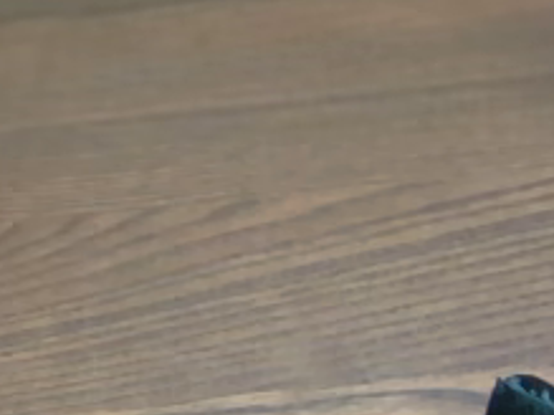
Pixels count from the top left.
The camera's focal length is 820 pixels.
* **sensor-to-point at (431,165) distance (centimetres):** 45
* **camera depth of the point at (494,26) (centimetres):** 58
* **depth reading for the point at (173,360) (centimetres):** 33
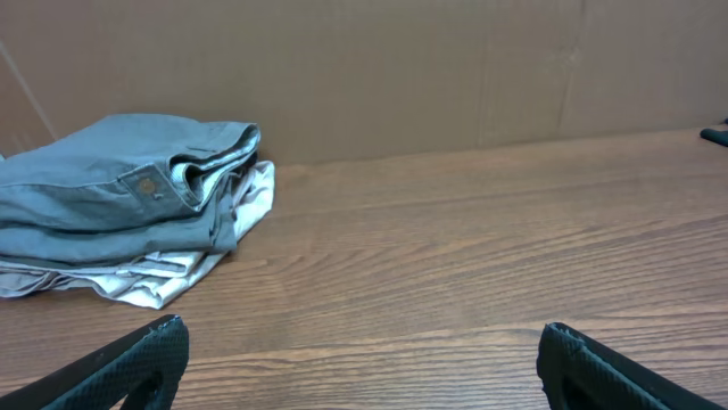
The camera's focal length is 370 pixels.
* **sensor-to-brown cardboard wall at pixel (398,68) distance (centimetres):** 55
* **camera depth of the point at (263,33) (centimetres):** 50
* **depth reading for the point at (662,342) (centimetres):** 28
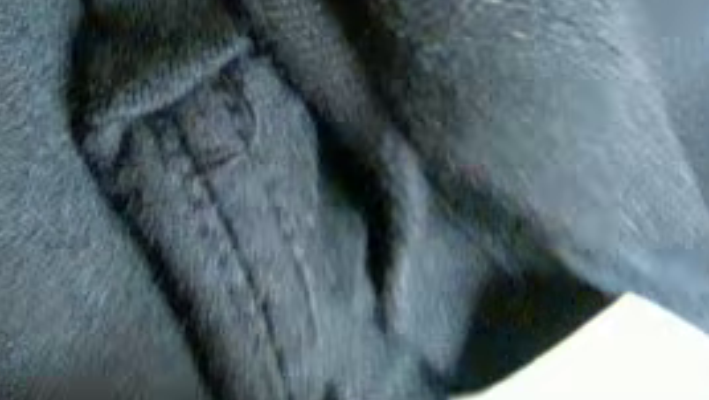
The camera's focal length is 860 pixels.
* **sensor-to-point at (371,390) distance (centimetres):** 9
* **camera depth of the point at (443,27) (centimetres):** 9
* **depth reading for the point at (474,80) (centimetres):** 9
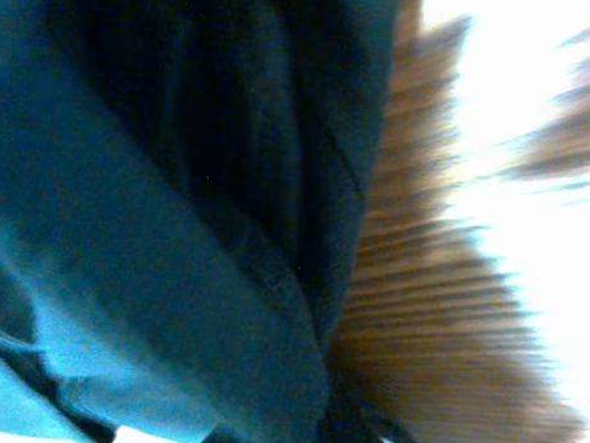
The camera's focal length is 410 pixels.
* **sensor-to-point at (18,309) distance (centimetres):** 18
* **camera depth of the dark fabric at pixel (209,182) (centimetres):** 12
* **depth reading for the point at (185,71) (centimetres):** 11
